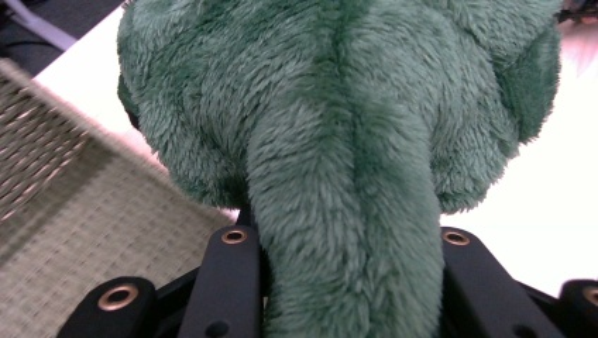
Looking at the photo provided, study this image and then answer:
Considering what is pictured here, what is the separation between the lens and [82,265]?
0.901 ft

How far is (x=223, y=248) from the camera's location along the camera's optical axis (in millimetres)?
73

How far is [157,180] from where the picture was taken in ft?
0.985

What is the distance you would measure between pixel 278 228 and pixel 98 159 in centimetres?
31.4

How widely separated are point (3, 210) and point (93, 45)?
216 millimetres

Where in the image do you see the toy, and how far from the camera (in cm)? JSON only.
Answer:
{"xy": [344, 233], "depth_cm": 6.4}

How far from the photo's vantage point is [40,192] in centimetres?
29.8

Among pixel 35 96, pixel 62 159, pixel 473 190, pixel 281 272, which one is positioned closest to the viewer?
pixel 281 272

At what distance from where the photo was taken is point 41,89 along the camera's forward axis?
9.76 inches

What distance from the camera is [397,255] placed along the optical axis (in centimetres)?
6.2

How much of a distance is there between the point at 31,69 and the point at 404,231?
5.513 ft

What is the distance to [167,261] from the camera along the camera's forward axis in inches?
10.72

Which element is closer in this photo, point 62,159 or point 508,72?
point 508,72

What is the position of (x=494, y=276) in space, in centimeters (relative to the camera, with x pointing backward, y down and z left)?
(-6.3, 2.2, -4.0)

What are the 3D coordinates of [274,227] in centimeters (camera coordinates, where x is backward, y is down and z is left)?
(-7.1, 1.3, 0.6)

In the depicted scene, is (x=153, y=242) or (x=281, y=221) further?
(x=153, y=242)

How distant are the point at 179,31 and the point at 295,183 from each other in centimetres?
5.1

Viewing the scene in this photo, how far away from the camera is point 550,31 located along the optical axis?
8.1 cm
